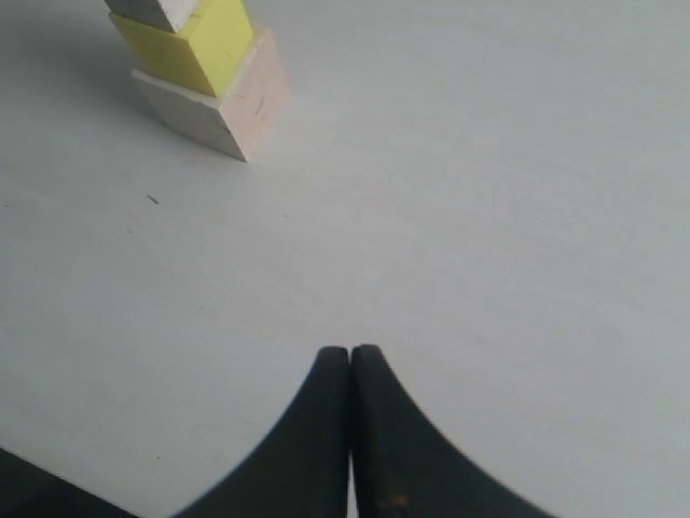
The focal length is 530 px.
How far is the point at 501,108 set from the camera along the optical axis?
0.452 meters

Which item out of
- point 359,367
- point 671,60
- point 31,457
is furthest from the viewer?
point 671,60

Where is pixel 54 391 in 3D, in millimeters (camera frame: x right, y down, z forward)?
(-217, 115, 403)

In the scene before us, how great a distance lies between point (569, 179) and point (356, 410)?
37.9 centimetres

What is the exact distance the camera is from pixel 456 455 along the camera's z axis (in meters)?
0.076

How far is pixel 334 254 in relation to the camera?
0.420m

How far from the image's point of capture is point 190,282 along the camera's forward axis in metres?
0.423

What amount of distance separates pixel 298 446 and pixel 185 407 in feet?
1.127

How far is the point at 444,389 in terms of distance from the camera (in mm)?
376

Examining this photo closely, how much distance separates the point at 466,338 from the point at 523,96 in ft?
0.703

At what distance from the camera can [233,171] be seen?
454 millimetres

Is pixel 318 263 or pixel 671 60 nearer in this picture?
pixel 318 263

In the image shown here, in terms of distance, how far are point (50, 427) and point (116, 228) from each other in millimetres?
159

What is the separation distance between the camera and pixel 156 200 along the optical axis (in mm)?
451

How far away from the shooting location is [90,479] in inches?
14.93

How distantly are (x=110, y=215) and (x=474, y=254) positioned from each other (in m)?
0.302

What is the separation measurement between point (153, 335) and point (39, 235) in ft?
0.455

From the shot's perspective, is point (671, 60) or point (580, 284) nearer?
point (580, 284)

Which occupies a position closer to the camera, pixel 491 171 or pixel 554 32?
pixel 491 171

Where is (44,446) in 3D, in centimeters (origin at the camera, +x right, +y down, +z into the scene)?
(-21.7, 15.1, 39.0)

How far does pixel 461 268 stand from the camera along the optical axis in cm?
40.6

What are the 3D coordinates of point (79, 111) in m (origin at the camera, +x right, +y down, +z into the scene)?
(-0.240, -0.115, 0.489)

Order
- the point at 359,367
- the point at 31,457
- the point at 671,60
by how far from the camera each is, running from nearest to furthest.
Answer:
the point at 359,367 < the point at 31,457 < the point at 671,60
